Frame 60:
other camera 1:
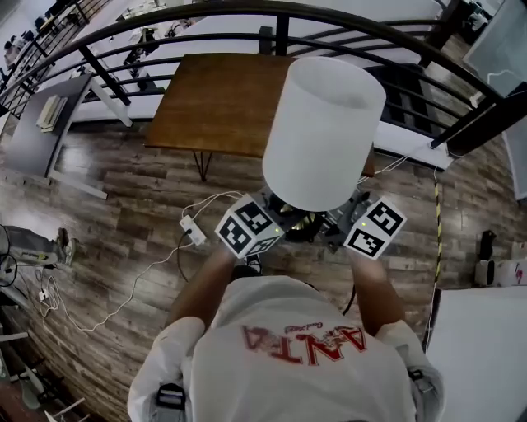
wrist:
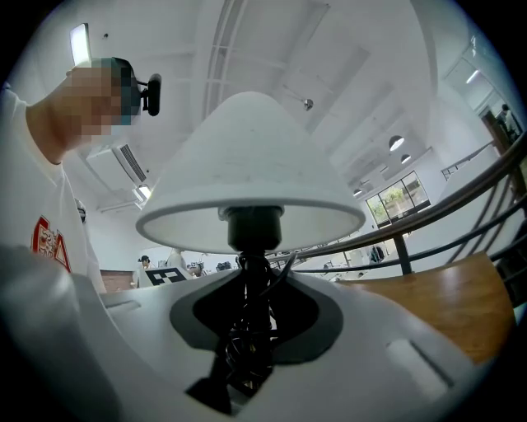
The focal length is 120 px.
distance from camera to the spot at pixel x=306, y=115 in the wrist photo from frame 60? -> approximately 2.39 meters
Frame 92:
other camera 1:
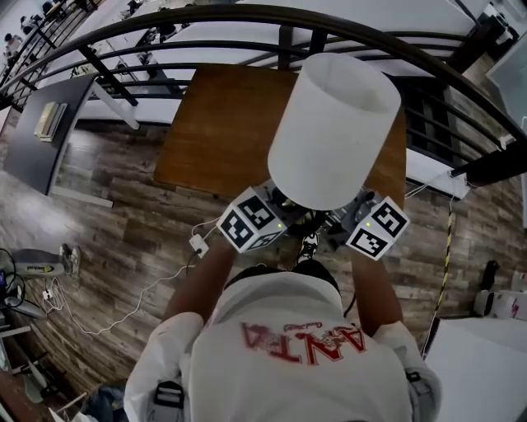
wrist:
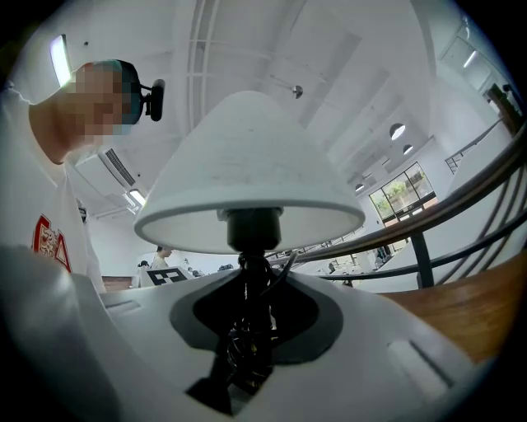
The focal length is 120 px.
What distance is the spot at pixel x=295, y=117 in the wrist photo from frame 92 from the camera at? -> approximately 2.44 meters
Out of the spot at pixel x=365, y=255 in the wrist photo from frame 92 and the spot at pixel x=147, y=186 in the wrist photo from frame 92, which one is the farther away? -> the spot at pixel x=365, y=255 in the wrist photo from frame 92
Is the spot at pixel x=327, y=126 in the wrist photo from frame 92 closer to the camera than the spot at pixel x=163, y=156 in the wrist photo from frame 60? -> nope
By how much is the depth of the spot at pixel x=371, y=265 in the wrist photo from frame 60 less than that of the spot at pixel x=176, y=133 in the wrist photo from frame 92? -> 1.09 meters
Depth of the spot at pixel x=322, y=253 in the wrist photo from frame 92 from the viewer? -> approximately 0.85 meters
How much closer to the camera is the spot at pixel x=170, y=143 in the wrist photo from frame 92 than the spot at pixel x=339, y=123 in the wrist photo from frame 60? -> 0.76 meters
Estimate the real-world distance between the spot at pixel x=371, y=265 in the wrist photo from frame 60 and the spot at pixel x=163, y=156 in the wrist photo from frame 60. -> approximately 3.52 meters
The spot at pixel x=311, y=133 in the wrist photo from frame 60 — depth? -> approximately 2.89 meters
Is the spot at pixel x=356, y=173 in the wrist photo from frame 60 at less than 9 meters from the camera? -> yep
